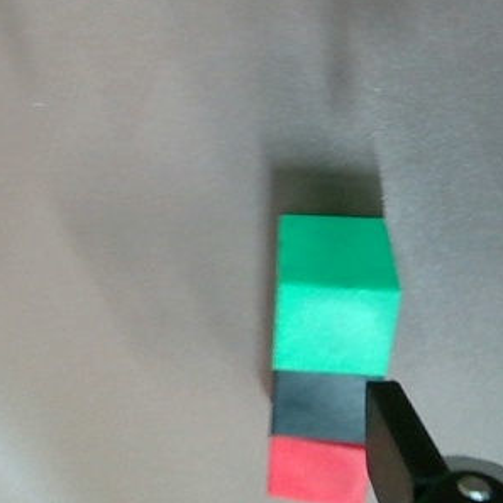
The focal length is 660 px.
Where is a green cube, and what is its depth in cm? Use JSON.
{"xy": [337, 297], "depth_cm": 18.3}
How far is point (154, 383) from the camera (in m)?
0.264
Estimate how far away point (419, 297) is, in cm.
22.8
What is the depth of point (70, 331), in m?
0.255
